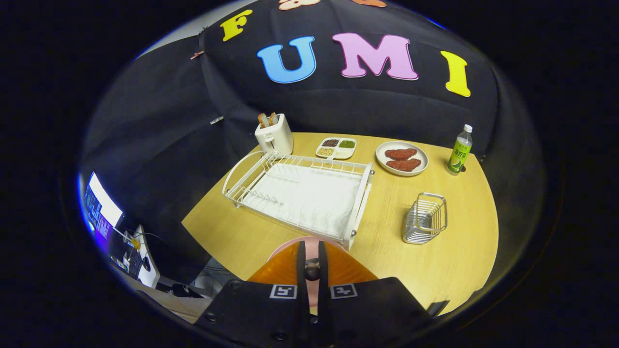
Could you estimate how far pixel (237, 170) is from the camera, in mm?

About 681 mm.

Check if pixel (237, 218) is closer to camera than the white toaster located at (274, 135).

Yep.

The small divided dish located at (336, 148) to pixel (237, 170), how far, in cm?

About 46.5 cm.

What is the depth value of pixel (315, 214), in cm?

About 42.3 cm.

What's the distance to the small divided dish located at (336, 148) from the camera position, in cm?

About 64.6 cm.

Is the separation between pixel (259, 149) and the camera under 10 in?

Nope.

